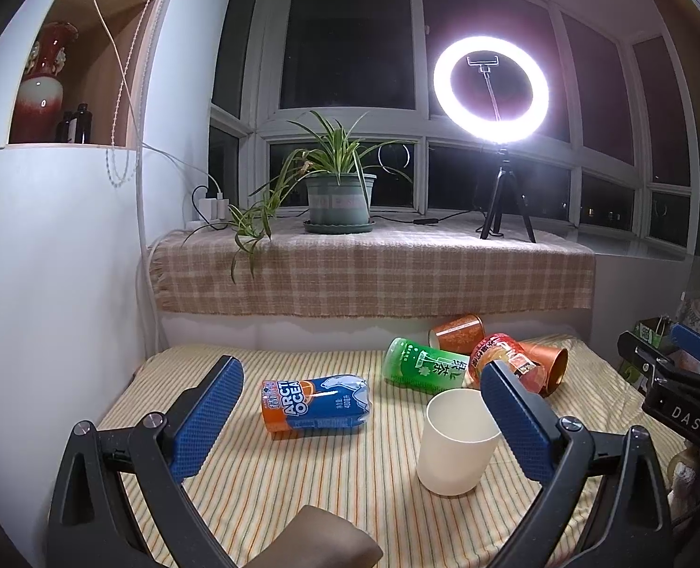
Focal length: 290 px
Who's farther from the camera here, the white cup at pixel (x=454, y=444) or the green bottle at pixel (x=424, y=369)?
green bottle
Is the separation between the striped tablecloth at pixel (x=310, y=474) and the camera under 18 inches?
Yes.
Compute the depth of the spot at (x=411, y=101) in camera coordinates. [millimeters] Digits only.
1014
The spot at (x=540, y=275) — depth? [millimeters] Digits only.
462
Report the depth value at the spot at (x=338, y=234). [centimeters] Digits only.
51.7
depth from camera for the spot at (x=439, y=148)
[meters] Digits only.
1.081
